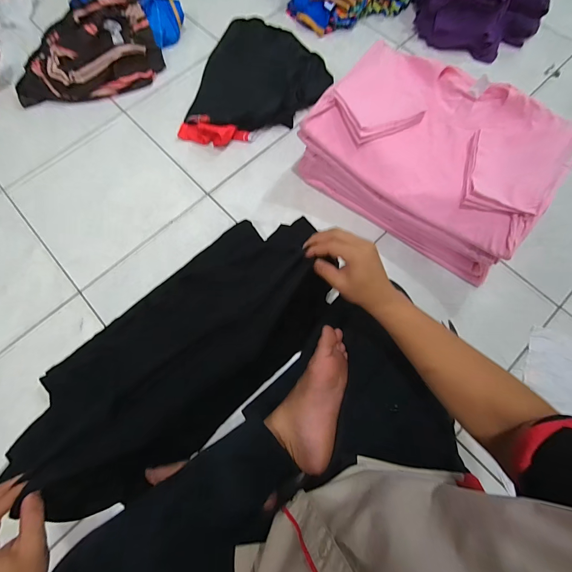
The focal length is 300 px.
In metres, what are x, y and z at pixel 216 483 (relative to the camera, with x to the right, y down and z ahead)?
(-0.121, 0.337, 0.508)

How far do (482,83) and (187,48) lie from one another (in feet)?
2.917

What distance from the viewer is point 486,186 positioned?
620mm

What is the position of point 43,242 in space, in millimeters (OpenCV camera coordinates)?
(-633, -114, 734)

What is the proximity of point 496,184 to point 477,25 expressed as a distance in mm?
715

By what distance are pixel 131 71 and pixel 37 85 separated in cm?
28.9

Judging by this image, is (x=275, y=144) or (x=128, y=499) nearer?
(x=128, y=499)

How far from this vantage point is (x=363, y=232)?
2.511 feet

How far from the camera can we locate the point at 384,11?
102.7 centimetres

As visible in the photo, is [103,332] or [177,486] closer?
[177,486]

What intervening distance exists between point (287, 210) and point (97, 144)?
605mm

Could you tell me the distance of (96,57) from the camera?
86.5cm

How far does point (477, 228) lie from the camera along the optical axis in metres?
0.632

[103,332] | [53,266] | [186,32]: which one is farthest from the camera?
[186,32]

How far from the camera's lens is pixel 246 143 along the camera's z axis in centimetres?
83.6

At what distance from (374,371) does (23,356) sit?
0.753 m

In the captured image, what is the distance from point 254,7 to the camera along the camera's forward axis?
3.455 feet

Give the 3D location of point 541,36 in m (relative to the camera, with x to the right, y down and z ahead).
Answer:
(0.867, -0.855, 1.052)

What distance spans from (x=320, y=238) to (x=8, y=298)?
78.4 cm

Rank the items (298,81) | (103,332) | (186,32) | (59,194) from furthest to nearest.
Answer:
(186,32), (298,81), (59,194), (103,332)

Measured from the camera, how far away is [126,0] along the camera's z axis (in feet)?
3.034

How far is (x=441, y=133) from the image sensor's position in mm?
696

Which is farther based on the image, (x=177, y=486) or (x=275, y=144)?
(x=275, y=144)
